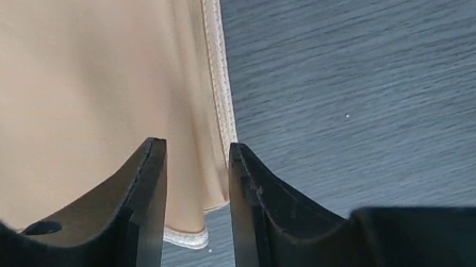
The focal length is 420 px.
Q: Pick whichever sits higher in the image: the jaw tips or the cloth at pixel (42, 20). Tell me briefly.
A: The cloth at pixel (42, 20) is higher in the image.
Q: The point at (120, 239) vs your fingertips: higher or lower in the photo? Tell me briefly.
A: In the photo, the point at (120, 239) appears lower than the fingertips.
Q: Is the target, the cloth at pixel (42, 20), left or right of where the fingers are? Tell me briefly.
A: Should be left.
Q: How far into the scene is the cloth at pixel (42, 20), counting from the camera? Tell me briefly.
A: Maybe 17.6 cm.
